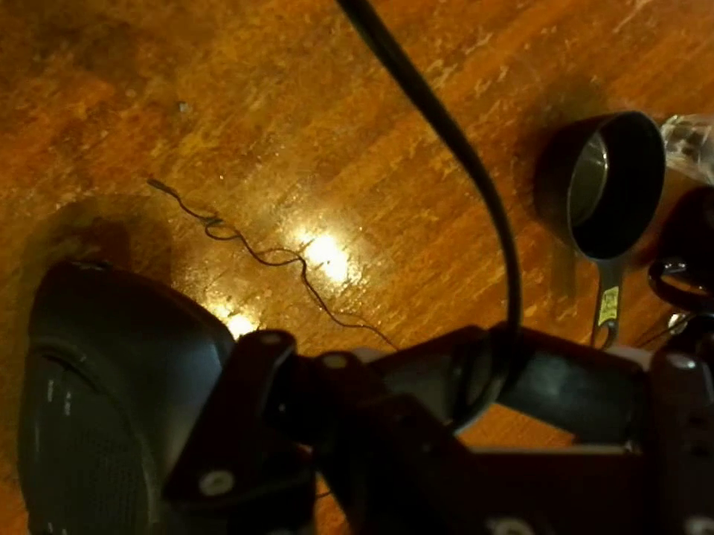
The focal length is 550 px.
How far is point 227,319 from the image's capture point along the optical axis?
28.9 cm

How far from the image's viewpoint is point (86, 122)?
0.761ft

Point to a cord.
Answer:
(469,157)

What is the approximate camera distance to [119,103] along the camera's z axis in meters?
0.235

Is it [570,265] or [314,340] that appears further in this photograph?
[570,265]

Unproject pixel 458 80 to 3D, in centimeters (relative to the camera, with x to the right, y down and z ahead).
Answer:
(5.6, -10.3, 29.9)

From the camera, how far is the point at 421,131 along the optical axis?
0.982 ft

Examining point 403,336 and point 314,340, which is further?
point 403,336

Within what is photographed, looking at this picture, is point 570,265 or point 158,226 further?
point 570,265

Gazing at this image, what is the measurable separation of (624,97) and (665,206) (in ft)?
0.346

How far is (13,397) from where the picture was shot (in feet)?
0.840

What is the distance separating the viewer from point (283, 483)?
86 millimetres

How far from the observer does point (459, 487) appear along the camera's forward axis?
7.5 cm

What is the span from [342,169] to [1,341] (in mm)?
177

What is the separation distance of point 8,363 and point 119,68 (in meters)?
0.141

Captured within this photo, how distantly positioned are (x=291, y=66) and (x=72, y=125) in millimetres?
98

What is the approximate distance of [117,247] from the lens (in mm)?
254

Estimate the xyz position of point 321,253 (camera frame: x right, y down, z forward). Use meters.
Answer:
(-0.019, -0.008, 0.299)
